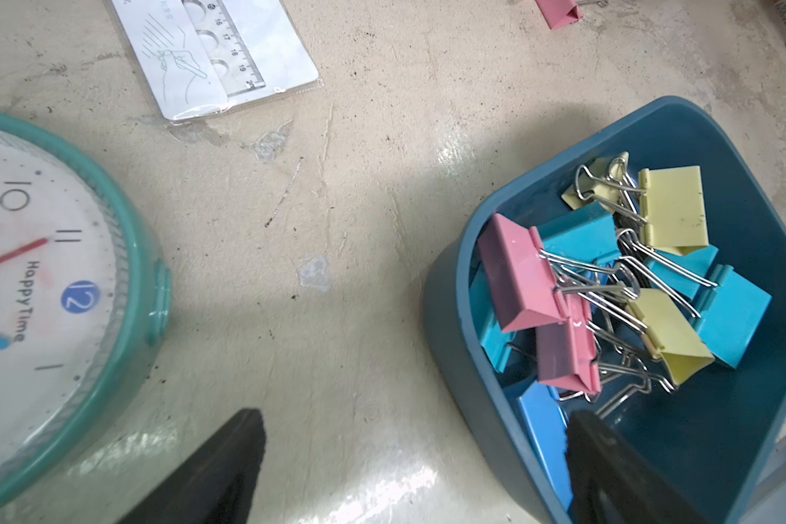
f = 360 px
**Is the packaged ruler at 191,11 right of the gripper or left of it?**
Left, as far as I can tell.

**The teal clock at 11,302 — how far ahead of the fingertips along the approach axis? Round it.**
About 2 centimetres.

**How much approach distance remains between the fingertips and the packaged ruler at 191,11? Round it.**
The packaged ruler at 191,11: 14 centimetres.

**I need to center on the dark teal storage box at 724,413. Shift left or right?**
My answer: right.

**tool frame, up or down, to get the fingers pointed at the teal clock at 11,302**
In the gripper frame, pointing straight at the teal clock at 11,302 requires the gripper to move up.

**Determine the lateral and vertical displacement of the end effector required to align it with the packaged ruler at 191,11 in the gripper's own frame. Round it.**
The sideways and vertical offset from the gripper's axis to the packaged ruler at 191,11 is 12 centimetres left and 10 centimetres up.

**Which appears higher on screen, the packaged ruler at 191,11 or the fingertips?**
The packaged ruler at 191,11 is higher in the camera image.

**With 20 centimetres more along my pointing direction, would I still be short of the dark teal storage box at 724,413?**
nope

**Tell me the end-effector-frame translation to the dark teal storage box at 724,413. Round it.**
Move the gripper 16 centimetres right, 8 centimetres down and 7 centimetres forward.

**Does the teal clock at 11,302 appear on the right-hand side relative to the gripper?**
nope

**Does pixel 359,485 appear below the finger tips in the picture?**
Yep.

